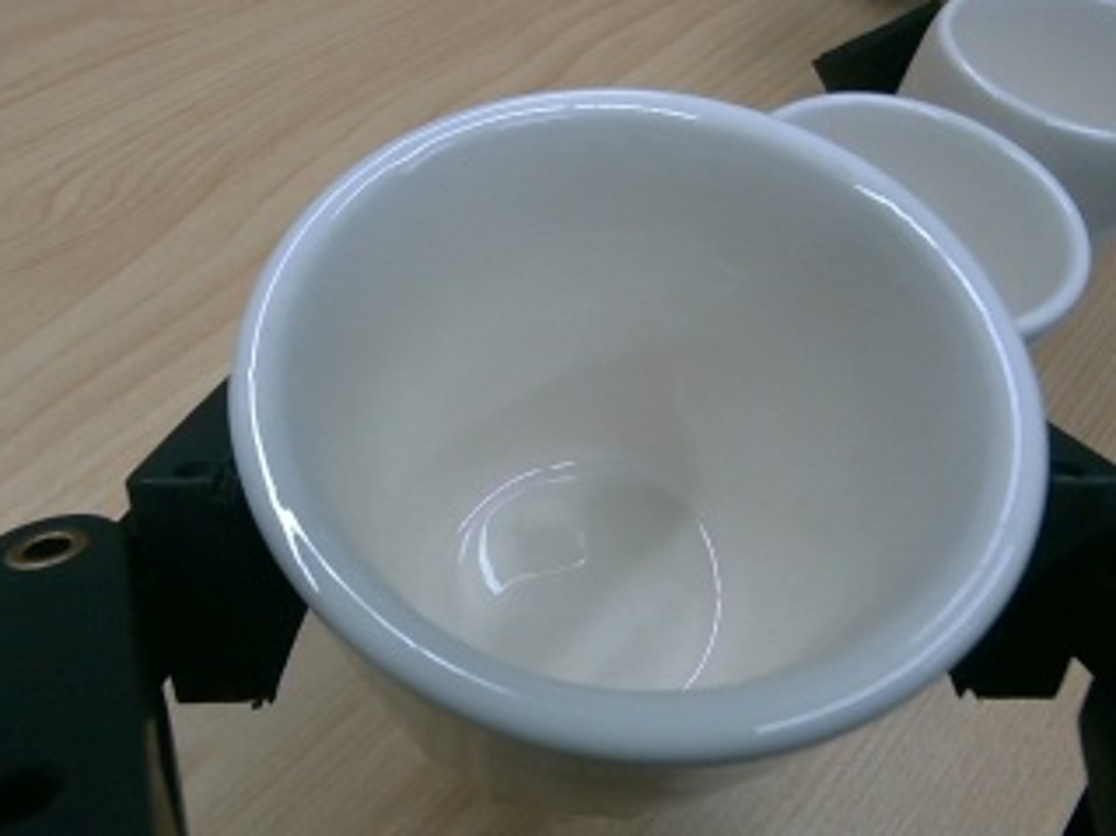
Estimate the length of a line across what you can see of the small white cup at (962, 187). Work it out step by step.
Real size ~ 5.6 cm
Opposite edges: (857, 94), (1079, 292)
Apparent size = sqrt((1079 - 857)**2 + (292 - 94)**2) = 297 px
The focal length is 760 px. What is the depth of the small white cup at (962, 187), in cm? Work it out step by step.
Distance from the camera = focal length * real size / apparent size = 760 * 5.6 / 297 = 14.3 cm
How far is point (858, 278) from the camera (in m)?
0.093
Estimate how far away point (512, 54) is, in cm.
27.0
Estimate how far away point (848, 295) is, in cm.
9.5
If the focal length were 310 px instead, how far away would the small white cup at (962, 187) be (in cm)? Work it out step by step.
Distance from the camera = focal length * real size / apparent size = 310 * 5.6 / 297 = 5.8 cm
